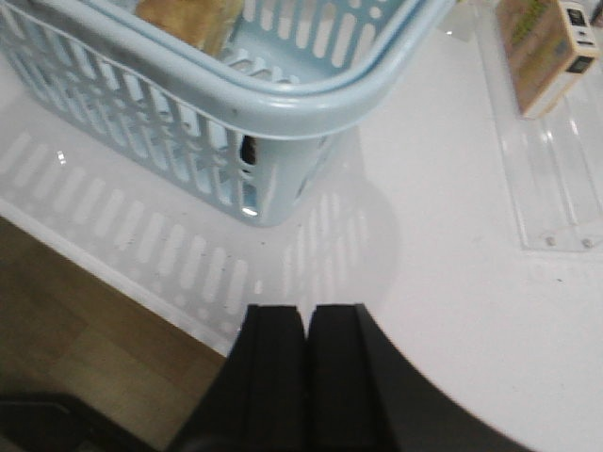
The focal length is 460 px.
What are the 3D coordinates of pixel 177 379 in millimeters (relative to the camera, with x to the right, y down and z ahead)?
(-281, 383, 1084)

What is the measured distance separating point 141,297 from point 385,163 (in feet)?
0.76

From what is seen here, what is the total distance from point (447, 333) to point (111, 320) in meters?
0.98

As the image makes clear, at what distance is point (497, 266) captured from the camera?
0.38 m

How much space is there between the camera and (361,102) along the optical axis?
20.1 centimetres

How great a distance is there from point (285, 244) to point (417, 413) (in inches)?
11.65

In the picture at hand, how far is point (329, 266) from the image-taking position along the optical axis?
1.191 feet

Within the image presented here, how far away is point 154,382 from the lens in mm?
1076

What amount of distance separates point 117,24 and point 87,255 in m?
0.20

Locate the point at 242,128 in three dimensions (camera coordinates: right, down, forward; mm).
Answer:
(-24, -37, 199)

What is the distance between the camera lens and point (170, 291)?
1.112ft

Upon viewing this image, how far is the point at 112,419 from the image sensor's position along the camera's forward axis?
1028 millimetres

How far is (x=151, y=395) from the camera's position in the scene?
1.06 meters

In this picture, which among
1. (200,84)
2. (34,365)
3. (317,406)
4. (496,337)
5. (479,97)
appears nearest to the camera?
(317,406)

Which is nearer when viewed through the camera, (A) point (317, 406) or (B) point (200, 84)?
(A) point (317, 406)

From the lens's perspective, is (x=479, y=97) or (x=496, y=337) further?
(x=479, y=97)

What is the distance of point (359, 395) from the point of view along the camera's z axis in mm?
83

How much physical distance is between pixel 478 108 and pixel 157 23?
0.31 m

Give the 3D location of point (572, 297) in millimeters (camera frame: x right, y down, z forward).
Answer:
(219, 66, 374)

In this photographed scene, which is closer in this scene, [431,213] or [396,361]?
[396,361]

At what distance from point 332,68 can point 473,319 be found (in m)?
0.25

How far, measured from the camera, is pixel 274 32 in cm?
43.3

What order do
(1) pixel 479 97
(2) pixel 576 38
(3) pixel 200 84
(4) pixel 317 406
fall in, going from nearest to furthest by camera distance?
(4) pixel 317 406 → (3) pixel 200 84 → (2) pixel 576 38 → (1) pixel 479 97
